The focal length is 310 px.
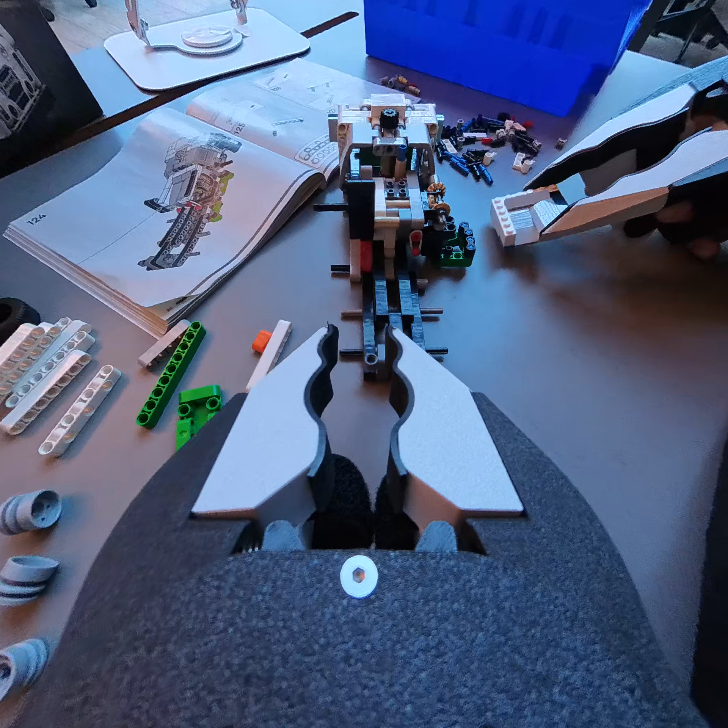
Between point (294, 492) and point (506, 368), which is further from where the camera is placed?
point (506, 368)

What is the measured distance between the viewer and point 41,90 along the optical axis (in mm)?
274

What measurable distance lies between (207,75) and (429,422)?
0.491 metres

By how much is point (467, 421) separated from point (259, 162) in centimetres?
28.0

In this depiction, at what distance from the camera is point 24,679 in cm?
12.3

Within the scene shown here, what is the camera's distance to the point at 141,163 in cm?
27.1

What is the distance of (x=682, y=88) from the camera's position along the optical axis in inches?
7.79

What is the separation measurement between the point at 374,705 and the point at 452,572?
0.020 meters

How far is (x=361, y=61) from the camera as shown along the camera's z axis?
39.4 centimetres

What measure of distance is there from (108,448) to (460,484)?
19.6 cm

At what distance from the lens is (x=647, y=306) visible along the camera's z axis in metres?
0.228

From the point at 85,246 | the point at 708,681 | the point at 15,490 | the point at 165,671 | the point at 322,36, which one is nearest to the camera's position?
the point at 165,671

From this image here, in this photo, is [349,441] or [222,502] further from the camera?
[349,441]

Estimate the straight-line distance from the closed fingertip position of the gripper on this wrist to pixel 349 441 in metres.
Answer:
0.066

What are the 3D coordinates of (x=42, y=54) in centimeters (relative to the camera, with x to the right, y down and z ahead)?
(-28.0, -26.9, 26.6)

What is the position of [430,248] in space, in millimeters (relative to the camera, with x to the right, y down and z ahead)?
(49, -85, 224)

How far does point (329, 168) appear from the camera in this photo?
27.5 cm

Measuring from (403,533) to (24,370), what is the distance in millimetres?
238

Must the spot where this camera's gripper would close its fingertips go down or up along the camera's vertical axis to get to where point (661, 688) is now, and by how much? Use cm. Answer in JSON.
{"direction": "down", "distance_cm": 5.9}

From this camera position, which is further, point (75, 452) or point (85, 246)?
point (85, 246)

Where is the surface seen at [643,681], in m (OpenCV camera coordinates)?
(0.039, 0.044, 0.042)

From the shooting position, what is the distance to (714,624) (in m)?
0.143

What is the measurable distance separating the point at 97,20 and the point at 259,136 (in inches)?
133.05

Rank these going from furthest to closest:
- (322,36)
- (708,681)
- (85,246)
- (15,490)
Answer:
(322,36) > (85,246) > (15,490) > (708,681)

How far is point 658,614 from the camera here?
14.5cm

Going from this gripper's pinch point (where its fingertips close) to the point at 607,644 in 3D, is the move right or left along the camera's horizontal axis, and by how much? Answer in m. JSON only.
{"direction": "right", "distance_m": 0.036}

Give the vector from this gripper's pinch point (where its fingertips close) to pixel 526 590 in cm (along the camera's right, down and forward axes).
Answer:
(2.6, 5.0, -10.4)
